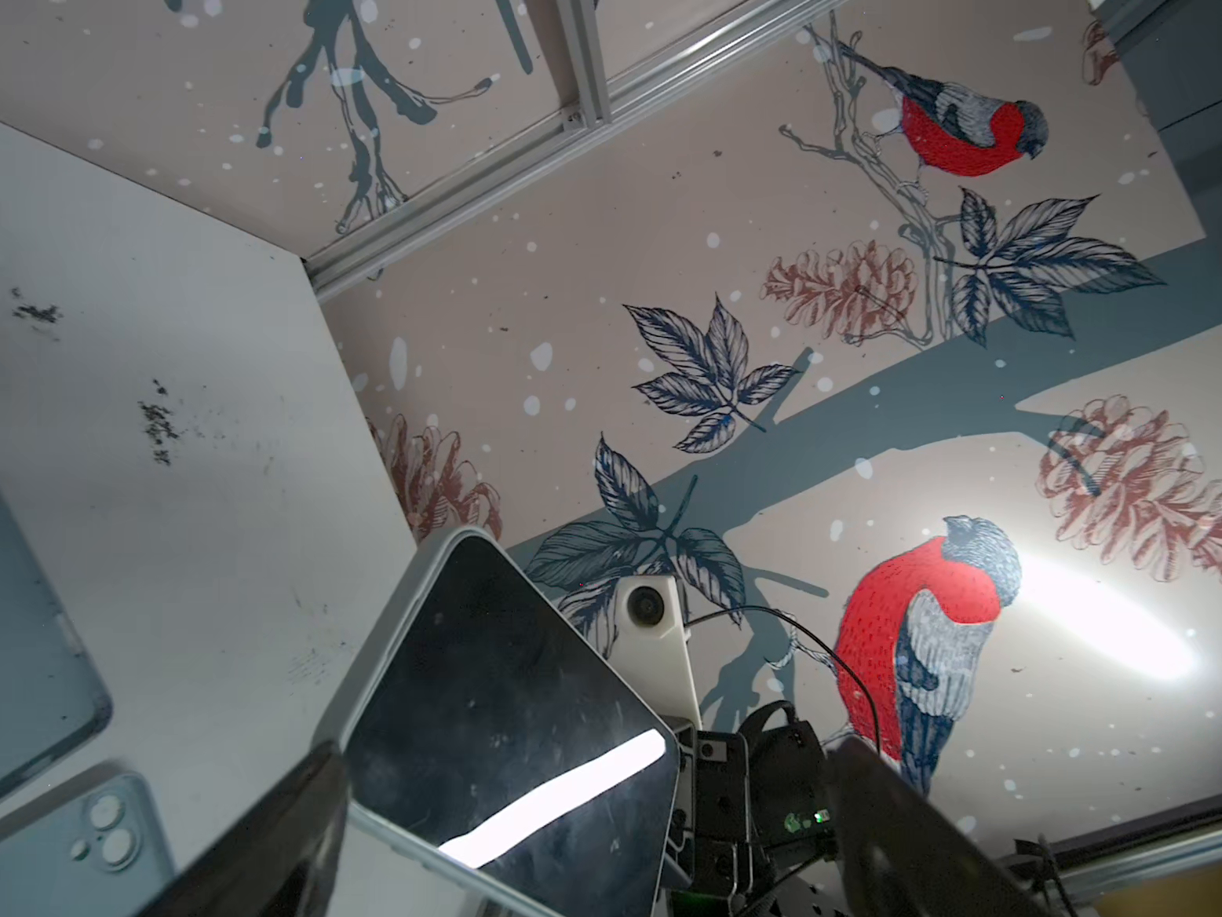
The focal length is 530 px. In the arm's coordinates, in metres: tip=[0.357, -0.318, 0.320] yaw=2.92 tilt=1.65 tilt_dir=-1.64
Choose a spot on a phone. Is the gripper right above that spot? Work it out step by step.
Phone: at (505, 716)
Spot straight below the gripper: left of the picture
Offset right in the picture ≈ 0.017 m
Offset up in the picture ≈ 0.046 m
Picture right, in the arm's axes = (cos(yaw), sin(yaw)) = (cos(2.92), sin(2.92)) = (-0.976, 0.220)
Picture up, in the arm's axes = (-sin(yaw), cos(yaw)) = (-0.220, -0.976)
Move = offset right × picture right + offset up × picture up = 0.017 × (-0.976, 0.220) + 0.046 × (-0.220, -0.976) = (-0.027, -0.041) m
New position = tip + move = (0.357, -0.318) + (-0.027, -0.041) = (0.330, -0.359) m
Length of the move = √((-0.027)² + (-0.041)²) = 0.049 m
Lined up (within 0.02 m)? 0.049 ≥ 0.02, so no
